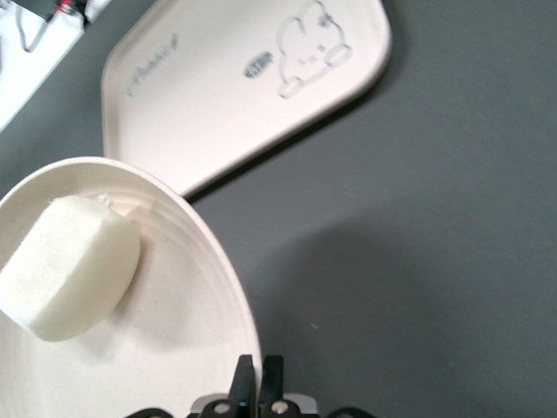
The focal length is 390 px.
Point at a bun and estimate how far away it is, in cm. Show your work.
Pixel: (68, 271)
Edges: (28, 331), (113, 210)
Span in pixels = sqrt((113 - 28)^2 + (331 - 210)^2) = 148 px
Real span ≈ 6.3 cm
Distance = focal length * real span / span in pixels = 390 * 6.3 / 148 = 16.6 cm
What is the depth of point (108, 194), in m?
0.19
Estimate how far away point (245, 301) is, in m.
0.14
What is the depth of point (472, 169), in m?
0.21
